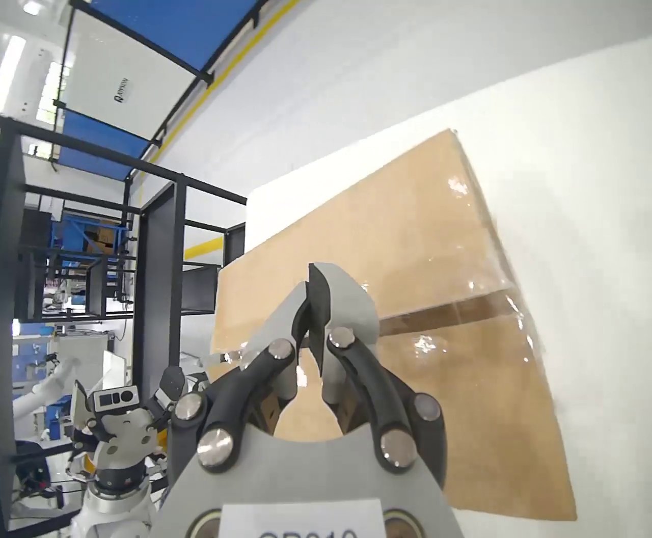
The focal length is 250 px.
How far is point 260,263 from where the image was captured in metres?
0.295

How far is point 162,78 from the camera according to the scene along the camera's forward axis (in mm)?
2222

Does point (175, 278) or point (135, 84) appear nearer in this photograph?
point (175, 278)

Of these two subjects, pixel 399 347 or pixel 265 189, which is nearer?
pixel 399 347

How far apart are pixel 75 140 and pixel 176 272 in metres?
0.355

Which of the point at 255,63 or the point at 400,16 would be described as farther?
the point at 255,63

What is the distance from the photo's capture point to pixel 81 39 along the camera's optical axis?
1.726 meters

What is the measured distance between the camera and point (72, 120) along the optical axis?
8.221 ft

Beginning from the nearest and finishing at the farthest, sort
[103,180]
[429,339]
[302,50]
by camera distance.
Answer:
[429,339], [302,50], [103,180]

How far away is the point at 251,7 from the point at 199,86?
1123 millimetres

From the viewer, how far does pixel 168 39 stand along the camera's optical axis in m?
1.852

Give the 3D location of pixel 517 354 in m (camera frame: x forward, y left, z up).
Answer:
(0.136, -0.113, -0.047)

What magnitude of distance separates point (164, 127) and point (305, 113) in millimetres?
2486

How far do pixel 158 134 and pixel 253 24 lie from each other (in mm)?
1908

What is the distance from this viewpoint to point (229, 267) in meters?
0.338

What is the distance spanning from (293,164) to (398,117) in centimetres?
64.9

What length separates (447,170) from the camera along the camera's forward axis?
163mm

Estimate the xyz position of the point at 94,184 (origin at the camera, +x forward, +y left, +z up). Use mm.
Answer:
(3394, 3258, 1272)

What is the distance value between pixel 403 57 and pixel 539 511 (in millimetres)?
1475

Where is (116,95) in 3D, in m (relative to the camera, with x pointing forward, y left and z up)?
(2.327, 2.077, 1.811)

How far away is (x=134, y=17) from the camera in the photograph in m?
1.641

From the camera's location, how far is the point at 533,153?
251 mm

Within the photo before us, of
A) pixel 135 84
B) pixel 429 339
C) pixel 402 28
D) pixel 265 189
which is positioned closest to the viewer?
pixel 429 339
